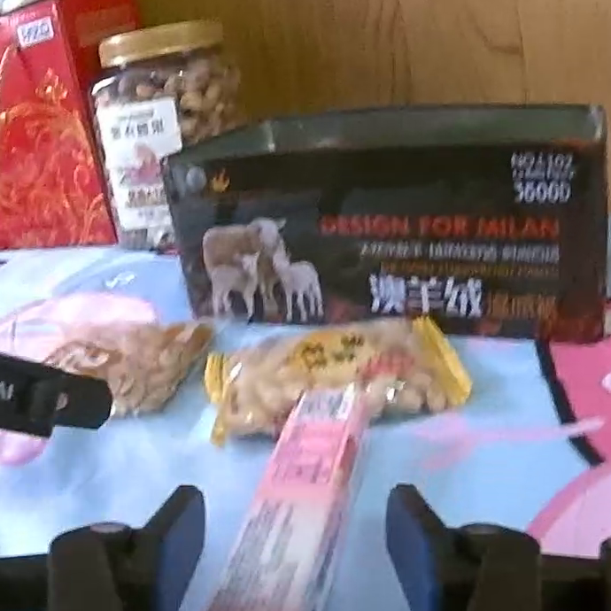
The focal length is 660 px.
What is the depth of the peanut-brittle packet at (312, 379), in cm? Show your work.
Physical size ~ 9.5 cm
Edge pixels: (208, 394), (458, 359)
Apparent size = sqrt((458 - 208)**2 + (394 - 359)**2) = 252 px
Depth = focal length * physical size / apparent size = 660 * 9.5 / 252 = 24.9 cm
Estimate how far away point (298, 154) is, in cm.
26.9
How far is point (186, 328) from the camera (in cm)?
30.2
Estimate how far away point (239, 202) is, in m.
0.292
